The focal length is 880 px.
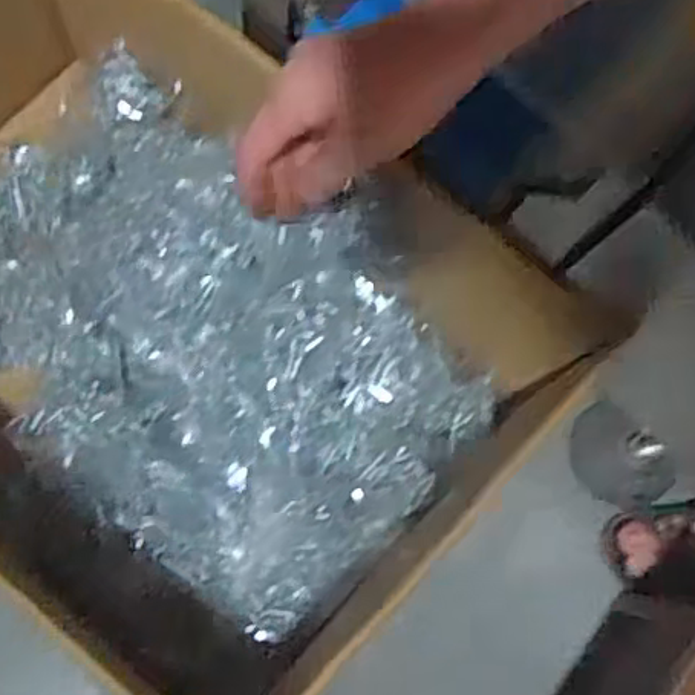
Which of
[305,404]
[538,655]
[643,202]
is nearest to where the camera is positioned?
[643,202]

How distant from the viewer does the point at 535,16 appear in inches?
14.76

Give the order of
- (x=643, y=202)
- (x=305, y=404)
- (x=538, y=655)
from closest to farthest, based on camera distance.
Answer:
(x=643, y=202) < (x=305, y=404) < (x=538, y=655)

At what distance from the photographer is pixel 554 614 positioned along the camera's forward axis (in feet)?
2.557

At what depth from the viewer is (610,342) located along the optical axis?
59.7cm

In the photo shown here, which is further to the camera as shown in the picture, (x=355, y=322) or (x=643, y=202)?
(x=355, y=322)

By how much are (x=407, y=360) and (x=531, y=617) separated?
0.895 feet

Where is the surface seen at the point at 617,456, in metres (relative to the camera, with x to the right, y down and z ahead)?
(0.232, 0.095, 0.786)

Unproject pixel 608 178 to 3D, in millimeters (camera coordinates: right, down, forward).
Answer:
(138, -90, 482)

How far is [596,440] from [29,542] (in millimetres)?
478

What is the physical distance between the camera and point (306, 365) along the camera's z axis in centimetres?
64.6

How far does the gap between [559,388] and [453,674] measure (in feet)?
0.918

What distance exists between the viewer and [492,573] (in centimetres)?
79.8

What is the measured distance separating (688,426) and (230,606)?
1.259 feet

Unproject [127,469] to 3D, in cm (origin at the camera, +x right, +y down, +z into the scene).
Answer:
(-17.5, 9.7, 69.1)

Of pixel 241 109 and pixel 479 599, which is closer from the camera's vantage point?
pixel 241 109

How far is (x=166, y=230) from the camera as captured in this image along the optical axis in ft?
2.053

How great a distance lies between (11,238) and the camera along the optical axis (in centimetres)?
74.3

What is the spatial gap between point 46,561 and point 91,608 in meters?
0.049

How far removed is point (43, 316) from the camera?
0.731m

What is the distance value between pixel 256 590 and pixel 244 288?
0.785ft

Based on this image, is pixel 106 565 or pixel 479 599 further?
pixel 479 599

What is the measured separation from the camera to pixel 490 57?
383mm
